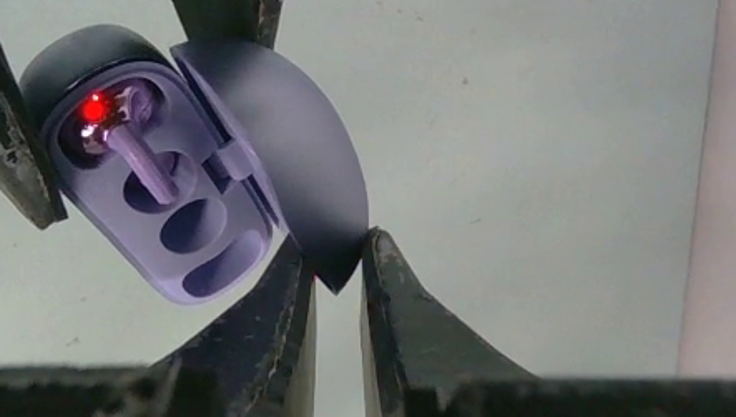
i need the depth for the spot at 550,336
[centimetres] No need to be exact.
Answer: about 60 centimetres
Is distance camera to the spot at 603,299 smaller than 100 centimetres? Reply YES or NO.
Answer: YES
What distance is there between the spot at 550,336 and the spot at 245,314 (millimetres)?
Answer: about 543 millimetres
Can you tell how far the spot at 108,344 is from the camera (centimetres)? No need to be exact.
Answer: about 42 centimetres
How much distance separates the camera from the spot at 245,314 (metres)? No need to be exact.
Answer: about 0.10 metres
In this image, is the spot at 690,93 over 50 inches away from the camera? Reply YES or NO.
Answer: NO
